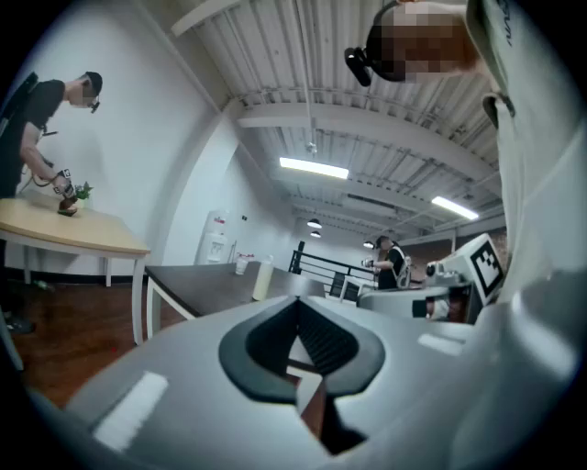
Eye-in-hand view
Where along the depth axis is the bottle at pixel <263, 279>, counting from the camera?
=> 59.7 cm.
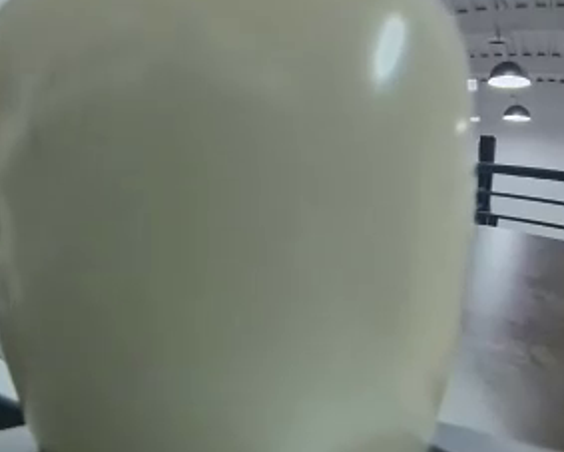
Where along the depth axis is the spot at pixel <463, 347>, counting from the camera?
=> 22.6 cm.
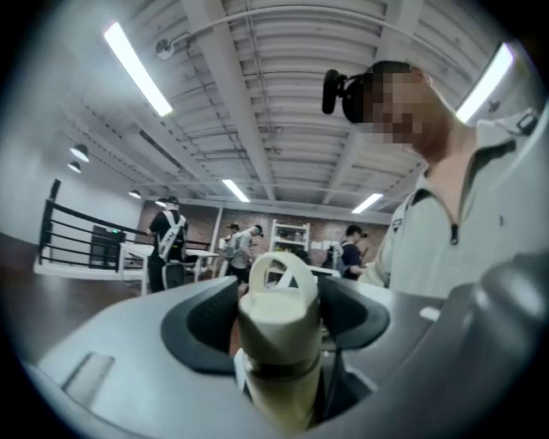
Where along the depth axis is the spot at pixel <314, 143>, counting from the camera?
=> 190.1 cm.
